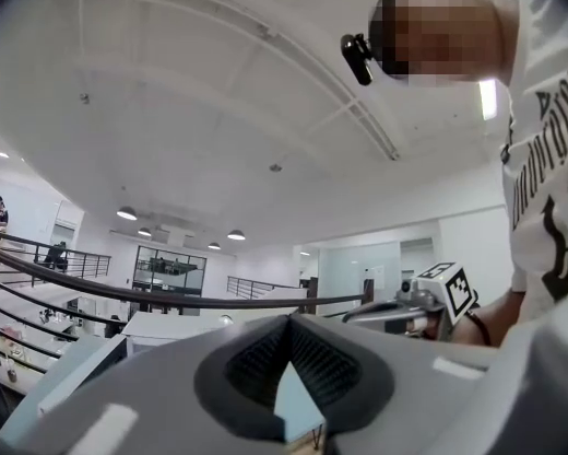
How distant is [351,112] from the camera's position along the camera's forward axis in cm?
206.4

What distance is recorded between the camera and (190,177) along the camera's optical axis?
3747mm

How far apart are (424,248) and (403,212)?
232.6 cm

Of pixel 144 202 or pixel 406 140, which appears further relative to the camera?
pixel 144 202

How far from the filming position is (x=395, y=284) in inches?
151.76

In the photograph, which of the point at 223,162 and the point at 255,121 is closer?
the point at 255,121

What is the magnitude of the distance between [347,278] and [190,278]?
217.45 inches

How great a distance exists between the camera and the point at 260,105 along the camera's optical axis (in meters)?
2.173

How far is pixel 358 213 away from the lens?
10.674 ft

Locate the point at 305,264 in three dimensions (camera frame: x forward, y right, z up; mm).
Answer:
(5259, 699, -1195)

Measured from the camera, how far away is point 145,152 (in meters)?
2.783

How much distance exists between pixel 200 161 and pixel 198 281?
4333mm

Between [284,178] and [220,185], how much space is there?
170.8 centimetres

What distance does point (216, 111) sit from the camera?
2210mm

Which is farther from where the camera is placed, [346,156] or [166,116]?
[346,156]

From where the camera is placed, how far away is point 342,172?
3619 mm

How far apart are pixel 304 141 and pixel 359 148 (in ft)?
3.554

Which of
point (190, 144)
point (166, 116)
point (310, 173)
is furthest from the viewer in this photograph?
point (310, 173)

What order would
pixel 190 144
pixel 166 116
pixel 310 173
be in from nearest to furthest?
pixel 166 116 < pixel 190 144 < pixel 310 173

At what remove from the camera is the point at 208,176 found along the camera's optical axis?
3776mm

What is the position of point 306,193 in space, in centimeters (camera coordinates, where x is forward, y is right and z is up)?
(434.3, 59.7, 92.3)

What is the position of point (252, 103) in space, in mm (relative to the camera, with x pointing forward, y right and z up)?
(2134, -456, 1856)

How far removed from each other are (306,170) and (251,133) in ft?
4.790
